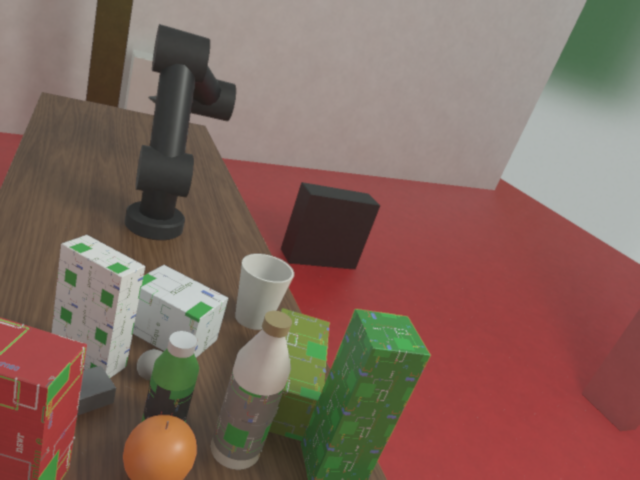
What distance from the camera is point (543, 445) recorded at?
6.062ft

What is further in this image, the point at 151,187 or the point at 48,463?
the point at 151,187

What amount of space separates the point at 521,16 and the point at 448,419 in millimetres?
3925

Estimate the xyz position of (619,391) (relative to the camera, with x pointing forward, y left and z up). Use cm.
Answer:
(209.9, -126.0, -63.7)

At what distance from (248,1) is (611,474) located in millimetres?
3120

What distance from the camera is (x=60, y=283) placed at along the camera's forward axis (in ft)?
2.017

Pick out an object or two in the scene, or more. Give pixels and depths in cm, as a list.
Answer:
- box (97, 301): 59.9 cm

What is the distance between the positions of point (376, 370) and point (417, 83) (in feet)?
13.237

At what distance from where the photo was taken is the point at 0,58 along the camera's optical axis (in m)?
2.671

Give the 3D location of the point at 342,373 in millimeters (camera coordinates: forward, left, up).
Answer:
(560, -25, -150)

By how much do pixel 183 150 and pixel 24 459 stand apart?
65.6cm

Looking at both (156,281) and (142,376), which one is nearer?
(142,376)

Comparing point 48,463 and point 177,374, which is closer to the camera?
point 48,463

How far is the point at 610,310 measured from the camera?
3.307m

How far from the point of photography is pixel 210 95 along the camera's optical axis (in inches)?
42.86

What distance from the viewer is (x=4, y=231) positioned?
2.822 feet

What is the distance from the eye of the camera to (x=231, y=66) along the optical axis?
10.914 feet

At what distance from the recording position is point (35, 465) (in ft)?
1.428
